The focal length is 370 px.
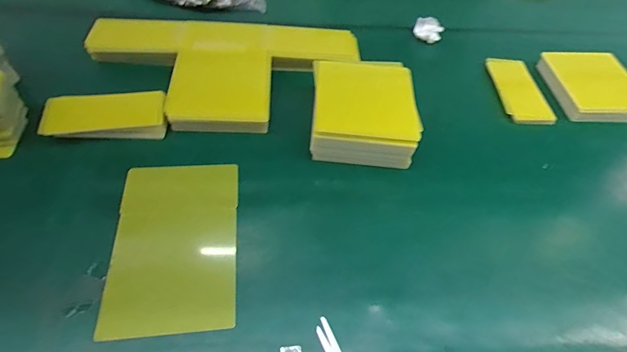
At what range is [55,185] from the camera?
0.436 metres

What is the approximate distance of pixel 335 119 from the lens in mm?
511

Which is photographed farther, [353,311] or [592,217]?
[592,217]

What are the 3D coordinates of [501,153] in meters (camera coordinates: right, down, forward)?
(0.280, -0.034, 0.554)

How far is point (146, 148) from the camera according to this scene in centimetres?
49.9

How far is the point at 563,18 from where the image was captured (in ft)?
2.810

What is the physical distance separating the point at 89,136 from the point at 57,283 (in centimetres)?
19.1

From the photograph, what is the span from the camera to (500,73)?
641 millimetres

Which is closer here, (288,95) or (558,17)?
(288,95)

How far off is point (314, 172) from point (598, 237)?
1.234 ft

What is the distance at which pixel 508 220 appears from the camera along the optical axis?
18.82 inches

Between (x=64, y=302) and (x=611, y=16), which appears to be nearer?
(x=64, y=302)

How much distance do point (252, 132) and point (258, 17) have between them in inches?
12.05

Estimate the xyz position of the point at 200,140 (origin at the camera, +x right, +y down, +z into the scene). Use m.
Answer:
(-0.159, -0.050, 0.525)

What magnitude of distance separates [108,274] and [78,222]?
7.3cm

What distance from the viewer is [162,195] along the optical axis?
411 mm

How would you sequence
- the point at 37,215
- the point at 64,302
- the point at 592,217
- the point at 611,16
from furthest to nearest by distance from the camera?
the point at 611,16 > the point at 592,217 > the point at 37,215 > the point at 64,302

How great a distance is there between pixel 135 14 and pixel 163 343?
1.826ft

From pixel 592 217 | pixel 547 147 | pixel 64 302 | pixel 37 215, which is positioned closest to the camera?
pixel 64 302

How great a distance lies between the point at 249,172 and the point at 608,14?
931 mm

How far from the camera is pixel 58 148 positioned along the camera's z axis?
45.7 centimetres

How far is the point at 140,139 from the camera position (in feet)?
1.629

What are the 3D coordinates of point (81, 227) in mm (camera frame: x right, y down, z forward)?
(-258, 57, 413)
